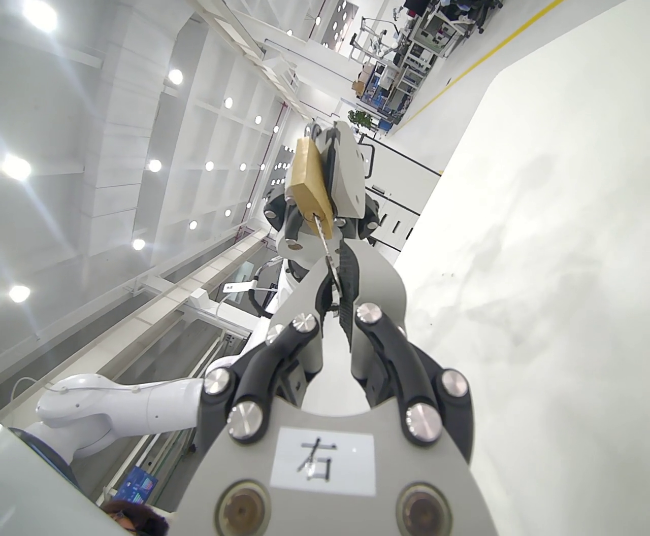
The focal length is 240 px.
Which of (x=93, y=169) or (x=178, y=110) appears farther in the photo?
(x=178, y=110)

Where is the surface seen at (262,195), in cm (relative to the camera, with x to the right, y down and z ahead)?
(-165.4, -170.2, 663.7)

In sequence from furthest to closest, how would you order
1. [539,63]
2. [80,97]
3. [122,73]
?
1. [122,73]
2. [80,97]
3. [539,63]

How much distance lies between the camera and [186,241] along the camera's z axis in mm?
5077

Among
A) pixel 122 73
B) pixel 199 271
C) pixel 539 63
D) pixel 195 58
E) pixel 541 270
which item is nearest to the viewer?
pixel 541 270

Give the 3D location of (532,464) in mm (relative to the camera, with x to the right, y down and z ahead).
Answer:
(137, 135, 143)

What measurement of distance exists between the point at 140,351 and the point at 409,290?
182.68 inches

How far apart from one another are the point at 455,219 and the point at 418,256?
0.346 ft

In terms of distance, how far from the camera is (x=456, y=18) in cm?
339.6

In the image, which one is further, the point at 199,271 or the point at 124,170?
the point at 199,271

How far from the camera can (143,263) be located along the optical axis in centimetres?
428.0

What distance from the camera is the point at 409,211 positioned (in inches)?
81.20

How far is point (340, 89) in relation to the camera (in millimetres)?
5013

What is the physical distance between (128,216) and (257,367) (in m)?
4.818

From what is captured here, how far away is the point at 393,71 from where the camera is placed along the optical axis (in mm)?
4814

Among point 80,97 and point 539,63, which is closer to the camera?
point 539,63

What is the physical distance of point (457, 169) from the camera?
438mm

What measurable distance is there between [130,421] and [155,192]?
462.7 centimetres

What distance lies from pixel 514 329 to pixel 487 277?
7.3cm

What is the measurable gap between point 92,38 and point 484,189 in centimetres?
425.4

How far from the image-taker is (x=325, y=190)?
0.130 meters

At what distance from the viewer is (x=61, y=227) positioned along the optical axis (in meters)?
2.918

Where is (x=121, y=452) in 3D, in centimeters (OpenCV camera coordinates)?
(-333.2, 321.3, 365.9)
